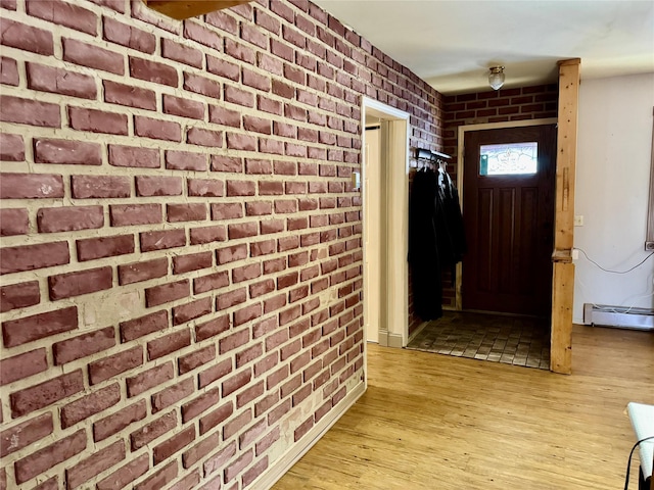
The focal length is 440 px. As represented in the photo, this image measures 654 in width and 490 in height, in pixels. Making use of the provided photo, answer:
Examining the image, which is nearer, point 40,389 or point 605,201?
point 40,389

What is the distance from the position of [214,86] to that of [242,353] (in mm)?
1072

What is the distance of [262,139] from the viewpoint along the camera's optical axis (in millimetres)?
1919

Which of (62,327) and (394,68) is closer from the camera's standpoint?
(62,327)

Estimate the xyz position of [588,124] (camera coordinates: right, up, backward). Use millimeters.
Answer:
(2525, 1171, -4270)

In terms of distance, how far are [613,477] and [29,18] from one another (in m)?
2.84

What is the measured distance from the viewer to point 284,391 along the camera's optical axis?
2158 mm

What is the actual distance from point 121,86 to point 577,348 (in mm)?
3965

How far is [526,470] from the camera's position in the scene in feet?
7.08

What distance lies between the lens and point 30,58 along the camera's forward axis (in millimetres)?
1078

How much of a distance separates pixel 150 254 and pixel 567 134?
308cm

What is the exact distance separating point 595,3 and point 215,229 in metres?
2.32

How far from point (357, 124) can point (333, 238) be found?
0.79 meters

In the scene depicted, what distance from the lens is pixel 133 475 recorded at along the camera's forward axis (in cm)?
139

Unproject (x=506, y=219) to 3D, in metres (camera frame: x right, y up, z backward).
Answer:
(1.92, 0.27, -4.72)

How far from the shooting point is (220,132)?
1684mm

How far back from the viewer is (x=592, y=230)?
4352 mm

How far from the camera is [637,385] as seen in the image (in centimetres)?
305

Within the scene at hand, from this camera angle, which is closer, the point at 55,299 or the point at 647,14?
the point at 55,299

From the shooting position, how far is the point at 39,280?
1118 mm

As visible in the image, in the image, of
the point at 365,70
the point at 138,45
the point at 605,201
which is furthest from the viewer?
the point at 605,201

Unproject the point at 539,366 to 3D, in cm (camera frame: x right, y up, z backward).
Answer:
(163, -94, -339)

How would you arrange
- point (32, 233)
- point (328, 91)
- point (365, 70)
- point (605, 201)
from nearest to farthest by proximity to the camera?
point (32, 233)
point (328, 91)
point (365, 70)
point (605, 201)
